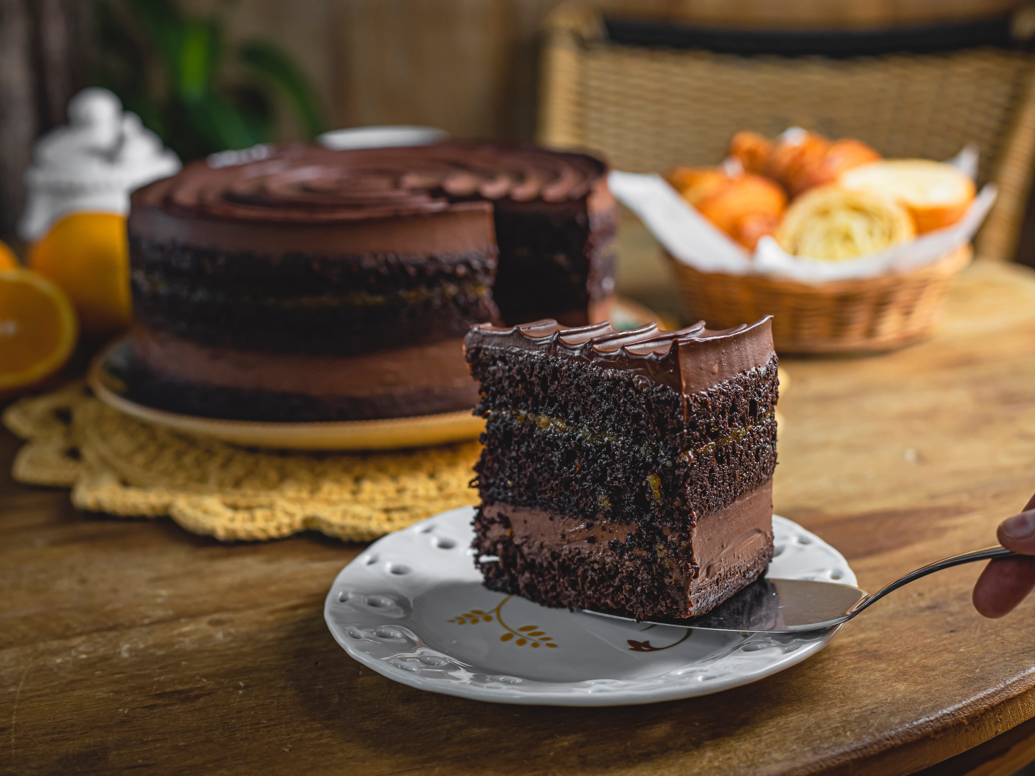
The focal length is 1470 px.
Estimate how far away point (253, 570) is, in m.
0.604
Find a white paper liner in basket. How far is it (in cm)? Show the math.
Position in the image: (769, 255)
Endpoints: (611, 189), (965, 242)
Apparent size = √((965 − 611)² + (242 − 189)²) = 358 px
True size ≈ 20.5 cm
Distance from the camera = focal length × true size / apparent size = 1470 × 20.5 / 358 = 84.2 cm
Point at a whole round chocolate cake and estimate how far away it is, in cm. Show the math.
Position in the image: (356, 274)
Endpoints: (137, 316), (613, 224)
Apparent size = √((613 − 137)² + (316 − 224)²) = 485 px
True size ≈ 23.2 cm
Distance from the camera = focal length × true size / apparent size = 1470 × 23.2 / 485 = 70.3 cm
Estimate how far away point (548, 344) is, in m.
0.548
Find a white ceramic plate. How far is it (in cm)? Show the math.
Position in the image: (543, 644)
Endpoints: (324, 615), (825, 644)
Apparent size = √((825 − 324)² + (644 − 615)²) = 502 px
True size ≈ 18.0 cm
Distance from the camera = focal length × true size / apparent size = 1470 × 18.0 / 502 = 52.7 cm
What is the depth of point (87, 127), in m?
0.961
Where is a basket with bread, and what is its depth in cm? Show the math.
Position in the image: (813, 237)
Endpoints: (618, 197), (969, 249)
Apparent size = √((969 − 618)² + (249 − 197)²) = 355 px
True size ≈ 20.3 cm
Distance from the camera = focal length × true size / apparent size = 1470 × 20.3 / 355 = 84.1 cm
